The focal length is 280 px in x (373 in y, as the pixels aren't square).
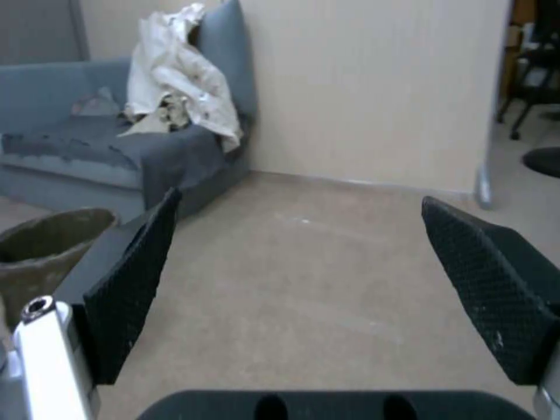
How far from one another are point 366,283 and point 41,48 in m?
2.250

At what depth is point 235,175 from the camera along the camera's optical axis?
159.8cm

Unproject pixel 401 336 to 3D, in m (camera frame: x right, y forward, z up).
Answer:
(0.286, 0.664, -0.216)

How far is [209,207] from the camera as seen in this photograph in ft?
4.439

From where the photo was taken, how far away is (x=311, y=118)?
1.457 metres

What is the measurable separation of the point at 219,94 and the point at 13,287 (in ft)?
3.353

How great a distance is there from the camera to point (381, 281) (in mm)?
828

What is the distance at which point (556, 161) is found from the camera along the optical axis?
55.18 inches

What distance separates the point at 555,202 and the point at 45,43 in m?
2.833

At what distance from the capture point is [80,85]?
1.854 m

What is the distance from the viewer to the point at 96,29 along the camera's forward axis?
1.972 metres

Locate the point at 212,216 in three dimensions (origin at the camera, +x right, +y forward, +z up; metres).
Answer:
(-0.304, 1.280, -0.008)

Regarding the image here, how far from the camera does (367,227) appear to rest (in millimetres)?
1083

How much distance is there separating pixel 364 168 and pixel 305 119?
354 millimetres

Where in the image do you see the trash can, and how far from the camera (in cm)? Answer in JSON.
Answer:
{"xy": [46, 245], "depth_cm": 69.8}

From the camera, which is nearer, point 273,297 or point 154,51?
point 273,297

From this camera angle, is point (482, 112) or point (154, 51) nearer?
point (482, 112)
